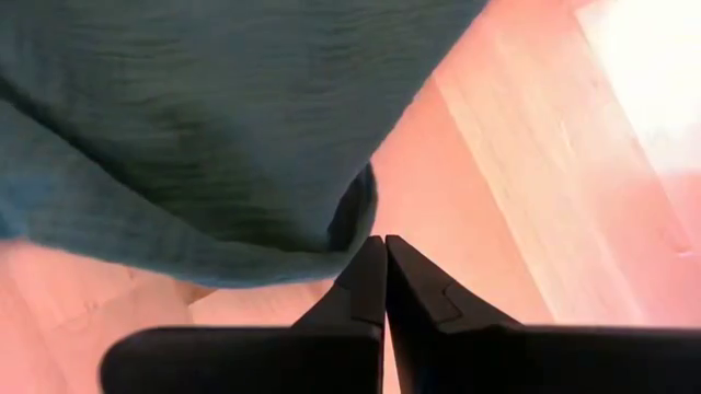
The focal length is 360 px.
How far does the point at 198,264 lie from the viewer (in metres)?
0.14

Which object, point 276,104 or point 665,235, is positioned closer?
point 276,104

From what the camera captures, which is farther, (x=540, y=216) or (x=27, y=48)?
(x=540, y=216)

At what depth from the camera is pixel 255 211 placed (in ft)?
0.47

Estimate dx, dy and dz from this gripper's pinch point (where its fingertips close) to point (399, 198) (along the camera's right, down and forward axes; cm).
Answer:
(1.1, -1.8, 5.3)

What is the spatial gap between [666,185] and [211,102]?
0.782 ft

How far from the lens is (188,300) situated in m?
0.14

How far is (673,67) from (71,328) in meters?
0.32

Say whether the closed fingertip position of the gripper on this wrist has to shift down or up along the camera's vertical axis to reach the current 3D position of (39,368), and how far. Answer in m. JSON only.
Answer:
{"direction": "down", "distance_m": 0.043}

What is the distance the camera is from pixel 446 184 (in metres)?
0.17

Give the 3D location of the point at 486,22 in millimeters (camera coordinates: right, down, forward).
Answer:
(69, -90, 180)

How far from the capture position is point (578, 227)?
18.0 centimetres

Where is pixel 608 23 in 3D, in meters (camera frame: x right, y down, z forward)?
(0.143, -0.097, 0.195)

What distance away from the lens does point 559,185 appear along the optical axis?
180 mm

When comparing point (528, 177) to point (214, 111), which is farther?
point (528, 177)

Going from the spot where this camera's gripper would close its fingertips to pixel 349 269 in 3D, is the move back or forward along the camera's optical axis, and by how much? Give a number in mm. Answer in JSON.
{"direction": "back", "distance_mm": 30}

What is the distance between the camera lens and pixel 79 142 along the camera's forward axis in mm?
133

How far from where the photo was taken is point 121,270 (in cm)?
13.6

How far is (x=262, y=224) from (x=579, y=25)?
0.648 feet

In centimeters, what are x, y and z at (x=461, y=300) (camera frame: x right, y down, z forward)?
(2.0, 1.9, 6.5)

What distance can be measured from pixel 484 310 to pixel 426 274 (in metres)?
0.02

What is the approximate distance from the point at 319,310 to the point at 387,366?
10.4cm

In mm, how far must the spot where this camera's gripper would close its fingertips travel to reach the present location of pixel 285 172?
62

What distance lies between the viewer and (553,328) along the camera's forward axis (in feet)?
0.12

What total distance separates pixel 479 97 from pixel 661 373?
15.9 centimetres
